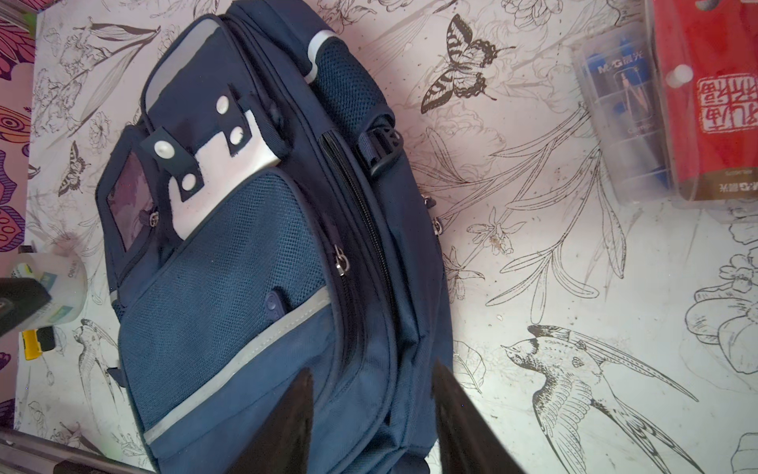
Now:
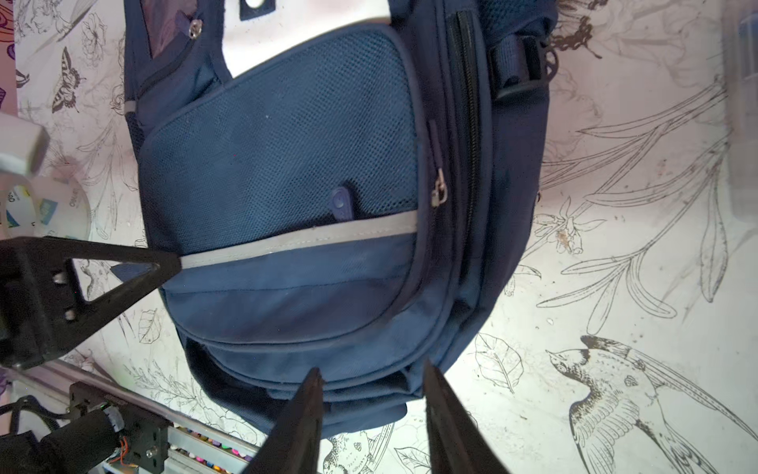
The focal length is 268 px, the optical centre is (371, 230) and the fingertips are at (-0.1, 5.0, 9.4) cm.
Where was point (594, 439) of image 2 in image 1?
[559, 427]
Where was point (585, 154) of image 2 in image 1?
[499, 172]
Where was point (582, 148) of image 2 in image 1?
[496, 167]
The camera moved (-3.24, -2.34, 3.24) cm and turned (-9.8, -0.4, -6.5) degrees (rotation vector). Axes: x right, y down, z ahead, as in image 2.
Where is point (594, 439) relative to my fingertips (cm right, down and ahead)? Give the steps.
In image 1: (559, 427)
Lens distortion: small
With the camera's turn undone = (559, 427) rotated by (9.8, 0.4, 6.5) degrees = (523, 382)
Disparity in x = 523 - 594 = -71 px
Pixels from centre = 523 - 371 = 152 px
Depth = (focal length × move right - pixels from centre × move ahead) / disparity = (268 × (-3.24) - 152 × 3.24) / (-71) = (-868.32 - 492.48) / (-71) = -1360.8 / (-71) = 19.2 cm
Right of the camera ≈ 16.0 cm
Down from the camera ≈ 14.1 cm
Offset = (right, down, depth) - fingertips = (16.0, 14.1, 19.2) - (-0.1, 5.0, 9.4) = (16.1, 9.1, 9.8) cm
Would the fingertips close on that exact spot? no
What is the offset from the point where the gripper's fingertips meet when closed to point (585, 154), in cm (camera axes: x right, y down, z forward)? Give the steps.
In image 1: (499, 172)
Lens distortion: small
With the camera's turn undone = (499, 172) rotated by (9.8, 0.4, 6.5) degrees = (516, 138)
Disparity in x = 516 - 585 = -69 px
Pixels from centre = 516 - 371 = 145 px
Depth = (focal length × move right - pixels from centre × move ahead) / disparity = (268 × (-3.24) - 145 × 3.24) / (-69) = (-868.32 - 469.8) / (-69) = -1338.12 / (-69) = 19.4 cm
Right of the camera ≈ 15.6 cm
Down from the camera ≈ -5.2 cm
Offset = (right, down, depth) - fingertips = (15.6, -5.2, 19.4) - (-0.1, 5.0, 9.4) = (15.7, -10.2, 10.0) cm
Would the fingertips close on that exact spot? no
